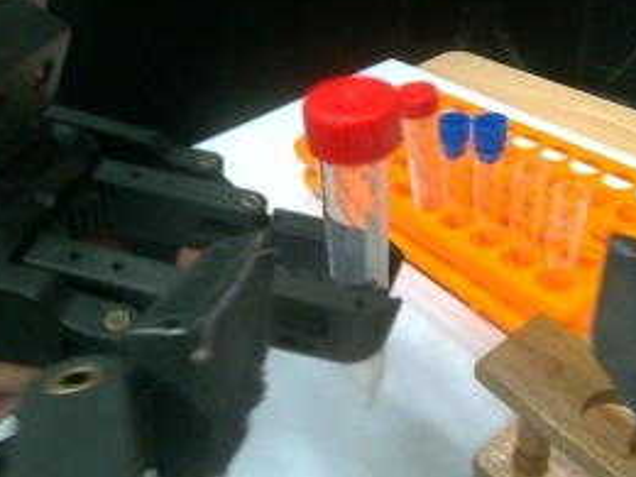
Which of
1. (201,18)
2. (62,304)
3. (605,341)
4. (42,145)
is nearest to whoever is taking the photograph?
(605,341)

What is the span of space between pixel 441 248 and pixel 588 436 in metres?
0.150

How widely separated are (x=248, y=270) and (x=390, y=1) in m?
1.428

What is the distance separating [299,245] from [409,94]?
138 mm

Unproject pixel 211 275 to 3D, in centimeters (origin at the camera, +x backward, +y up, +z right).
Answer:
(-8.0, -0.5, -1.5)

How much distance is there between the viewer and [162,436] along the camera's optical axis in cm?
7.1

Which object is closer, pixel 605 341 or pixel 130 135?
pixel 605 341

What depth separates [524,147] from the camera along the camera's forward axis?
33.7cm

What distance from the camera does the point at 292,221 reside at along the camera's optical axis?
6.26 inches

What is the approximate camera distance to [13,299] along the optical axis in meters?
0.118

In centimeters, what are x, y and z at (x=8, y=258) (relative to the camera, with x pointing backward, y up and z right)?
(-12.7, -0.4, -6.8)

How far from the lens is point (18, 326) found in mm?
123

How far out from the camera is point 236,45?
1.081 m

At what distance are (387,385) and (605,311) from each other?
7.88 inches

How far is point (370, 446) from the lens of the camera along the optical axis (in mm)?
255

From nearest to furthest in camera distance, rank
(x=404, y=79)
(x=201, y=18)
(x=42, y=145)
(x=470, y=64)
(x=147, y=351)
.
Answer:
1. (x=147, y=351)
2. (x=42, y=145)
3. (x=404, y=79)
4. (x=470, y=64)
5. (x=201, y=18)

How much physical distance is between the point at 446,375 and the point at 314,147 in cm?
19.8

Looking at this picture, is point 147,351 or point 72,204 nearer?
point 147,351

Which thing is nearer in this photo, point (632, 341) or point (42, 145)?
point (632, 341)

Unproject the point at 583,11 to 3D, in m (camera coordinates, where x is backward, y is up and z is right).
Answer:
(-1.354, 0.614, 0.714)

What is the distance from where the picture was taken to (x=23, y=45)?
12.5 centimetres

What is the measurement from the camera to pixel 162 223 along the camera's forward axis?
0.539 feet

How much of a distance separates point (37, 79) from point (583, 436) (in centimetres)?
17.6
